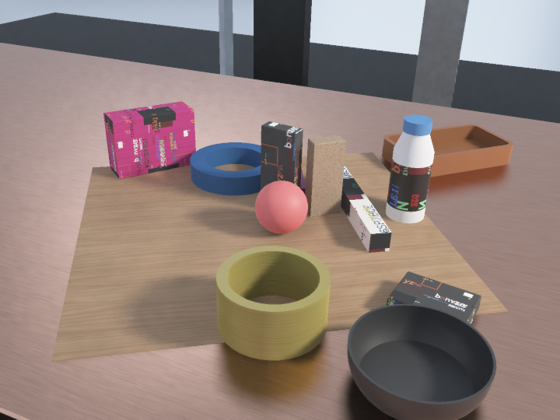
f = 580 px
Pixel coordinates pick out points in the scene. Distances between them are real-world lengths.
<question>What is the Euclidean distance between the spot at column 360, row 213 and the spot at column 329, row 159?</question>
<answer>68 millimetres</answer>
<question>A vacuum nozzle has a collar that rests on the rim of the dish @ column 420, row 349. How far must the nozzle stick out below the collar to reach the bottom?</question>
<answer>29 millimetres</answer>
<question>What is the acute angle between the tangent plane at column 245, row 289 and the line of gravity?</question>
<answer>0°</answer>
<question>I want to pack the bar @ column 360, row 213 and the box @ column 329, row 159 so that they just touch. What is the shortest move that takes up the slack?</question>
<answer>5 millimetres</answer>
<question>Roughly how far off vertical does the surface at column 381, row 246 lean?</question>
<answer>0°</answer>
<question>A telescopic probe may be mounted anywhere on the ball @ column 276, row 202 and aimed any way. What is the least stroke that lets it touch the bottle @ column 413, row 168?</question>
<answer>100 millimetres</answer>
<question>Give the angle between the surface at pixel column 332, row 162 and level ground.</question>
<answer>90°</answer>
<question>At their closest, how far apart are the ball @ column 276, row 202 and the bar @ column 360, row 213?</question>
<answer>53 millimetres</answer>
